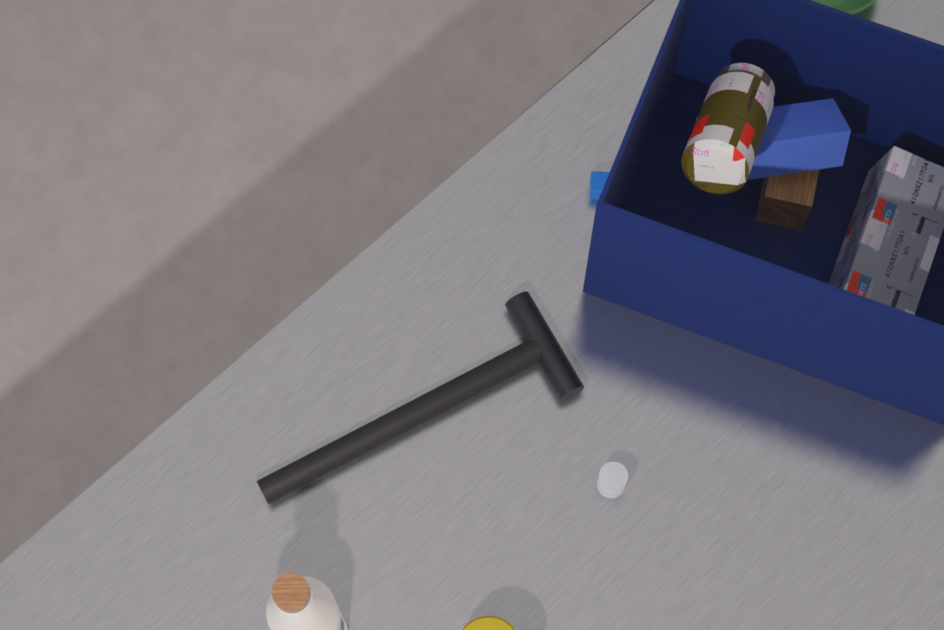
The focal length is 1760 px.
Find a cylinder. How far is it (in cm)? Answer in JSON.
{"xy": [612, 479], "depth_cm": 163.9}
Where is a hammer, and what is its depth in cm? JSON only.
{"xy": [439, 400], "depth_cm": 167.4}
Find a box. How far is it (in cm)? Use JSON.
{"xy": [893, 232], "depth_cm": 167.1}
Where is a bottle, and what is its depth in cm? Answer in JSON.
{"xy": [302, 605], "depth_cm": 140.7}
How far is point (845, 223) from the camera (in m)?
1.756
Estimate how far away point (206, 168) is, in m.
2.520
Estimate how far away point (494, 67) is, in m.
2.571
